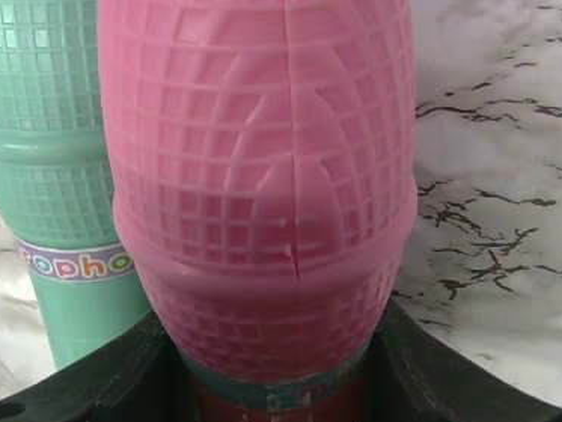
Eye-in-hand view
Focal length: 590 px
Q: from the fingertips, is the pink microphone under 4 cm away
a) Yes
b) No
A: b)
